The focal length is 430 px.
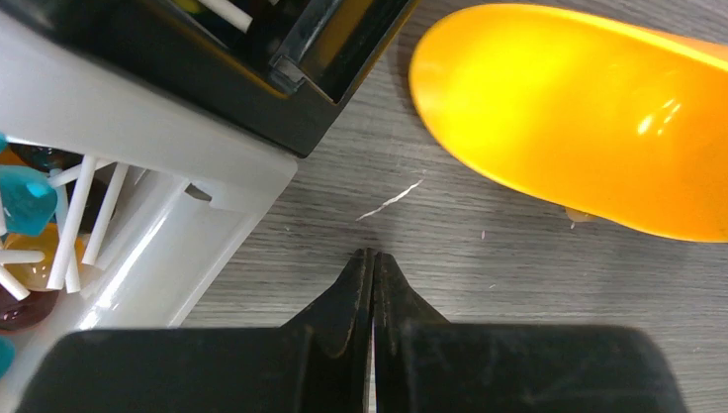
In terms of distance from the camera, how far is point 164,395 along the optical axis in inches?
1.24

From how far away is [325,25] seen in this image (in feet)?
0.27

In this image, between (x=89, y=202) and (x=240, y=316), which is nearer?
(x=89, y=202)

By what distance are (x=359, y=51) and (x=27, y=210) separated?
7.7cm

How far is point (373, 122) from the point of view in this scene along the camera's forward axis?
0.446 feet

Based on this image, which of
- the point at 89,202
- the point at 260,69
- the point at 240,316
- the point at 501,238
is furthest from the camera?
the point at 501,238

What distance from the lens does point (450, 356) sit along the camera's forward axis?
33 mm

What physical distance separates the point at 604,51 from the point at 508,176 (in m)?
0.04

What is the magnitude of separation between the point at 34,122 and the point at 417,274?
13.1 centimetres

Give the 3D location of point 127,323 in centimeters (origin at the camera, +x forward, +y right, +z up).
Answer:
(9.4, -5.1, -2.5)

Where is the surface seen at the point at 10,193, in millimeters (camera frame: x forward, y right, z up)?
(87, -70, 3)

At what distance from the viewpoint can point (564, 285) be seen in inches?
7.28

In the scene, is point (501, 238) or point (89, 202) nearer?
point (89, 202)

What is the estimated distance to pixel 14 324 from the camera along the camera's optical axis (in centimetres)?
10.0

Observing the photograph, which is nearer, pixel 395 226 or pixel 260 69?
pixel 260 69

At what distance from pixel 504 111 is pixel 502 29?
0.03m

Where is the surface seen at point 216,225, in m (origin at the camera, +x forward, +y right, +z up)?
(0.094, -0.032, -0.004)

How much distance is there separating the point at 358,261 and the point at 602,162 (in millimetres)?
89

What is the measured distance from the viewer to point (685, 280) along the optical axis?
0.687 feet

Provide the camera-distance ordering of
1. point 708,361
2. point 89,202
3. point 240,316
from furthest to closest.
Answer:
point 708,361, point 240,316, point 89,202

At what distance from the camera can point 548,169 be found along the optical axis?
0.459ft

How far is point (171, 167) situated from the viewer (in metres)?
0.07

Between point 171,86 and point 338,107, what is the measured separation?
0.04 m
